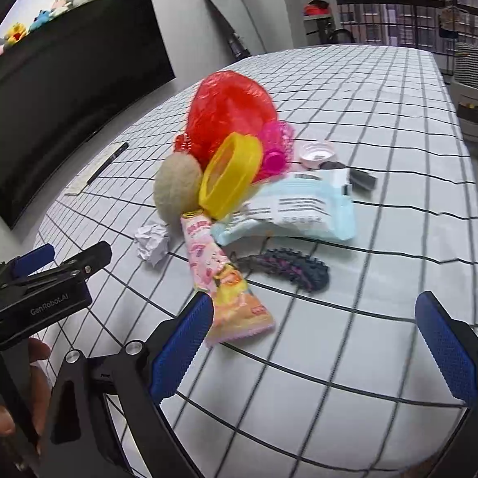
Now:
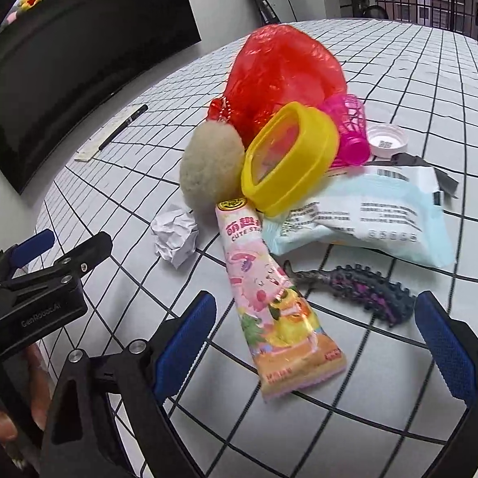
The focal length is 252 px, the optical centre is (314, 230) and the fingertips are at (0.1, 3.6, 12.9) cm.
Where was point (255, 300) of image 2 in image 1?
[205, 277]
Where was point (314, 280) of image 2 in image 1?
[250, 262]
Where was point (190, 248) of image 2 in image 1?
[163, 250]
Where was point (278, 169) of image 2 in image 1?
[218, 183]
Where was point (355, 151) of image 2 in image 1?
[273, 163]
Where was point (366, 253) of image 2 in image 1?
[294, 241]
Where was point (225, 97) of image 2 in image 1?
[186, 133]
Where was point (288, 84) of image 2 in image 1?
[234, 119]
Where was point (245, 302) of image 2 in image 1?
[199, 279]
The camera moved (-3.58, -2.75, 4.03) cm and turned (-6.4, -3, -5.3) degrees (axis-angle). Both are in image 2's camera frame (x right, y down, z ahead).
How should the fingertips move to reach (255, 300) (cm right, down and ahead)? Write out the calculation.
Match in image 1: (205, 277)
Lens distortion: large, but it mostly cancels out here
Corrected for the turn = (205, 277) rotated by (6.4, 3, 5.3) degrees = (219, 238)
Shift in y = 238 - 300 = -62 px
Pixels from centre = 238 - 230 = 8 px
Depth = (focal length · move down - pixels from centre · move ahead) / shift = (252 · (-2.75) - 8 · 4.03) / (-62) = (-693 - 32.24) / (-62) = -725.24 / (-62) = 11.7 cm
Right of the camera ≈ -2.9 cm
Down from the camera ≈ 3.4 cm
From the fingertips = (right, down, depth) - fingertips = (-2.9, 3.4, 11.7) - (0.1, 3.6, 12.9) = (-3.0, -0.2, -1.2) cm
Between the fingers? maybe
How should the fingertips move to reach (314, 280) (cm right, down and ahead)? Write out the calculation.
Match in image 1: (250, 262)
Lens distortion: small
Corrected for the turn = (250, 262) rotated by (6.4, 3, 5.3) degrees = (263, 228)
Shift in y = 228 - 280 = -52 px
Pixels from centre = 228 - 230 = -2 px
Depth = (focal length · move down - pixels from centre · move ahead) / shift = (252 · (-2.75) - (-2) · 4.03) / (-52) = (-693 - (-8.06)) / (-52) = -684.94 / (-52) = 13.2 cm
Right of the camera = (x - centre x) · depth / focal length = (314 - 314) · 13.2 / 252 = 0.0 cm
Down from the camera = (y - centre y) · depth / focal length = (280 - 230) · 13.2 / 252 = 2.6 cm
From the fingertips = (right, down, depth) - fingertips = (0.0, 2.6, 13.2) - (0.1, 3.6, 12.9) = (-0.1, -1.0, 0.3) cm
Between the fingers? maybe
